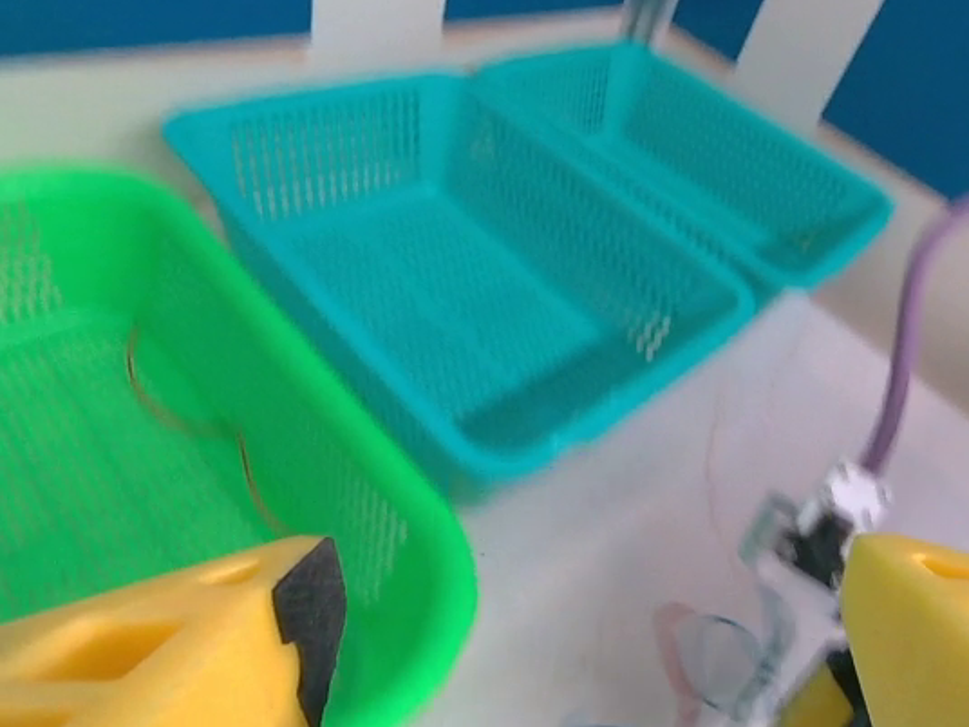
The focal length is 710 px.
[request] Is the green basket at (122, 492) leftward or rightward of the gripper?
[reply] Aligning the TCP with the green basket at (122, 492) requires a shift to the left.
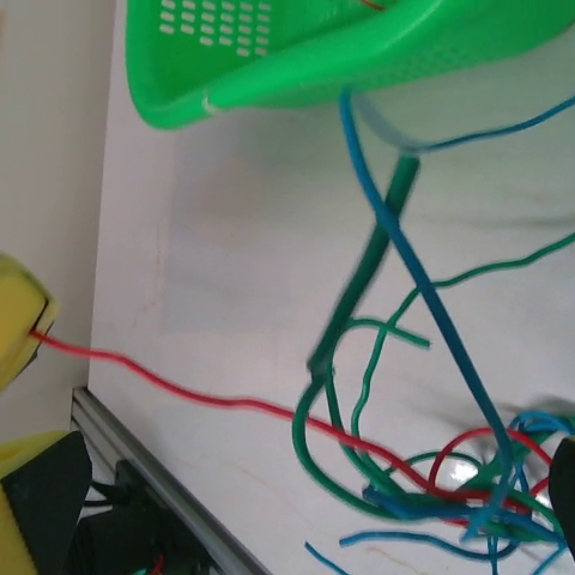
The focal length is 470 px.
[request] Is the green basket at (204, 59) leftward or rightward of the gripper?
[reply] Aligning the TCP with the green basket at (204, 59) requires a shift to the left.
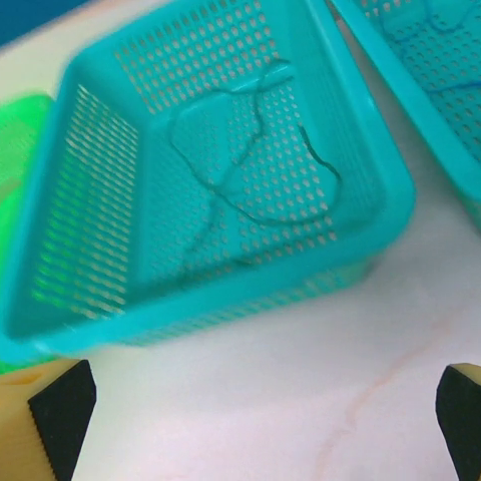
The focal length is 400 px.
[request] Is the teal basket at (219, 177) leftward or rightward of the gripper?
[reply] Aligning the TCP with the teal basket at (219, 177) requires a shift to the left.
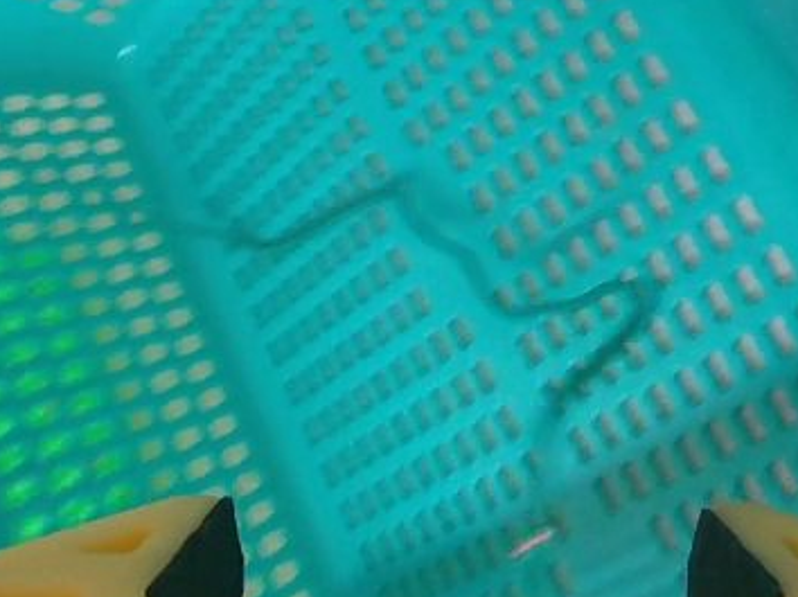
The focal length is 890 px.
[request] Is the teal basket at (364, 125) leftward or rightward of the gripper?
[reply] Aligning the TCP with the teal basket at (364, 125) requires a shift to the left.
